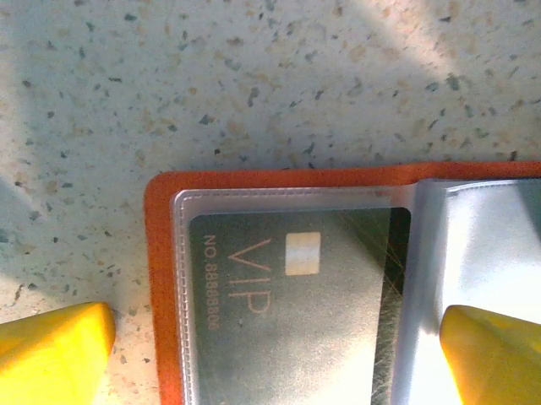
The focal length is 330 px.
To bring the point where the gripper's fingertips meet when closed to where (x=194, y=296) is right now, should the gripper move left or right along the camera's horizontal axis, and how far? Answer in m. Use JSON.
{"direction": "left", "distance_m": 0.022}

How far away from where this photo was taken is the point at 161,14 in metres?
0.079

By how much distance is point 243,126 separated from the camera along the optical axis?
0.286ft

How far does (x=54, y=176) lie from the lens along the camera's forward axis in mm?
86

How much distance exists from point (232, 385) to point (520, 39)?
12.5cm

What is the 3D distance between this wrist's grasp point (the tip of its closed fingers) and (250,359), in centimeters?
1.3

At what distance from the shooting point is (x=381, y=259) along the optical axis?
9.0cm

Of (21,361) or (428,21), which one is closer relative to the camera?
(21,361)

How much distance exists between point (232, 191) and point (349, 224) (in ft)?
0.105

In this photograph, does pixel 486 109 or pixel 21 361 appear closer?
pixel 21 361

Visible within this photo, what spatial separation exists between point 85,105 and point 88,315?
2.10 inches

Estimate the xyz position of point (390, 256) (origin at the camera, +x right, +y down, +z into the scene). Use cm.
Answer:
(3.3, 1.5, 9.0)

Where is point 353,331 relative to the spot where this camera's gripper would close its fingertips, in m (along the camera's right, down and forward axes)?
(0.023, 0.003, 0.001)

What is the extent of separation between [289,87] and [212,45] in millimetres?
22

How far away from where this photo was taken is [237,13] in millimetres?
81

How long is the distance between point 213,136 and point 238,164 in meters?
0.010

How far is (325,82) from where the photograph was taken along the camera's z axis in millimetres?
86

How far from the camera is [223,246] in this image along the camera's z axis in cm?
8.5

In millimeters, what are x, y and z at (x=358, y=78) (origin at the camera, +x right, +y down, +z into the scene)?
(23, -33, 87)

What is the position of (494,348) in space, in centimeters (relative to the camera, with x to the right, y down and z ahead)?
(4.9, 3.2, 7.2)

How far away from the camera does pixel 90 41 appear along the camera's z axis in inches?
3.13

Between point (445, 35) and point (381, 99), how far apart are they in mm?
23

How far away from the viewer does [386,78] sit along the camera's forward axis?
0.087 meters

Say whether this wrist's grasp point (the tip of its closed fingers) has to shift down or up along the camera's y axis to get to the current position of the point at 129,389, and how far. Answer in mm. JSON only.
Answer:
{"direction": "down", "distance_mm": 25}
